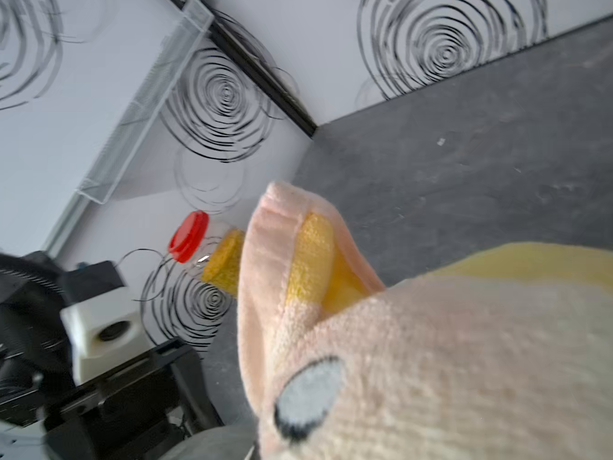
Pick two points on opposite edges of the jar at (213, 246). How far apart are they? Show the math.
Actual size ≈ 12.7 cm
Edge pixels: (198, 279), (225, 222)
Apparent size = sqrt((225 - 198)^2 + (279 - 222)^2) = 63 px
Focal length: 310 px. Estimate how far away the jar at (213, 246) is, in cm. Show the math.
Distance = focal length * actual size / apparent size = 310 * 12.7 / 63 = 62.5 cm
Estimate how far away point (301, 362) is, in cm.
6.8
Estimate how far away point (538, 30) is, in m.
0.45
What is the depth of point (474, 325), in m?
0.05
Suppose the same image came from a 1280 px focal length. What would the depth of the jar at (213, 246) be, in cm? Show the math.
Distance = focal length * actual size / apparent size = 1280 * 12.7 / 63 = 258.0 cm
